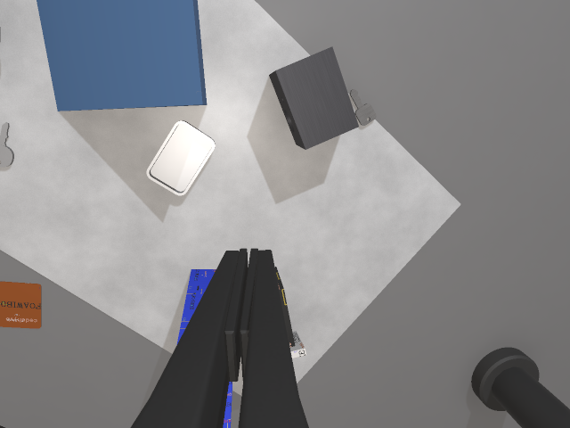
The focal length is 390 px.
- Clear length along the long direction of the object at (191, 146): 6.4 cm
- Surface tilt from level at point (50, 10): 33 deg
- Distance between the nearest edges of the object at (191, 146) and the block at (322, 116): 7.9 cm
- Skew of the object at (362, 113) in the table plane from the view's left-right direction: 57 deg
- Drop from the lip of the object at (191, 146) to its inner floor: 0.8 cm
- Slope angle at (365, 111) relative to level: 0 deg
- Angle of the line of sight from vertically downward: 18 deg
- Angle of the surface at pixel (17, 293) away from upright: 90 deg
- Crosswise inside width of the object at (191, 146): 4.0 cm
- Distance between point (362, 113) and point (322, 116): 7.2 cm
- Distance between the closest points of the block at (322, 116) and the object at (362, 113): 1.5 cm
